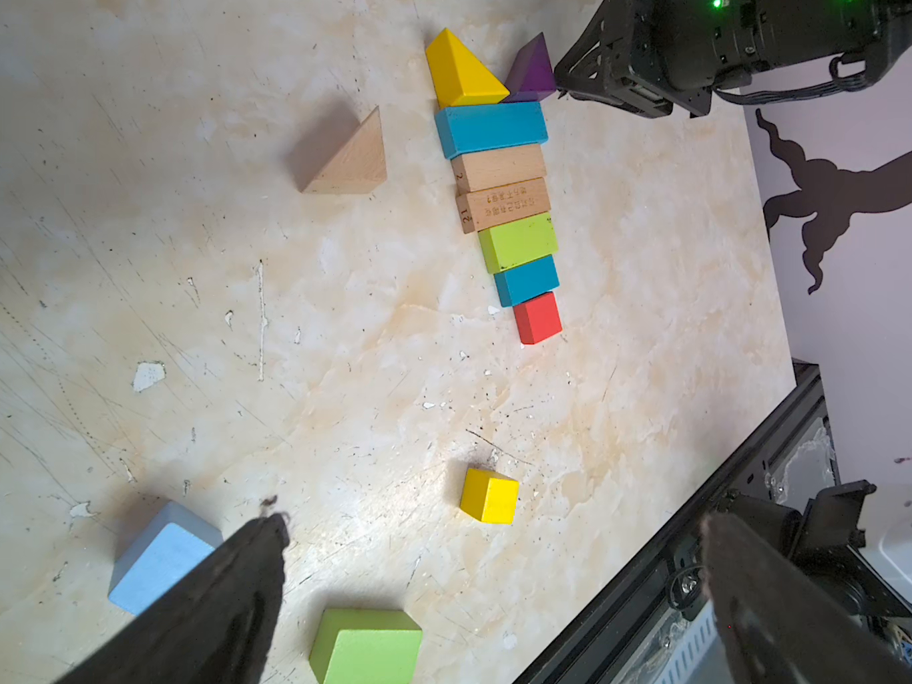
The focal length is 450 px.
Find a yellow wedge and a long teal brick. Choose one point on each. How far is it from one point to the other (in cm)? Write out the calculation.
Yellow wedge: pixel (460, 69), depth ≈ 28.7 cm
Long teal brick: pixel (492, 127), depth ≈ 31.5 cm
Difference in the image plane ≈ 3.3 cm
Depth difference = 31.5 - 28.7 = 2.8 cm
Total distance = √(difference in the image plane² + depth difference²) = √(3.3² + 2.8²) = 4.3 cm
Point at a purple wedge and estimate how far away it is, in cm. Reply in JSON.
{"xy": [532, 67], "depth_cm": 32.6}
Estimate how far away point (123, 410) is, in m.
0.20
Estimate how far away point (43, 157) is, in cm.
18.9
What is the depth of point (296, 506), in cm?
23.6
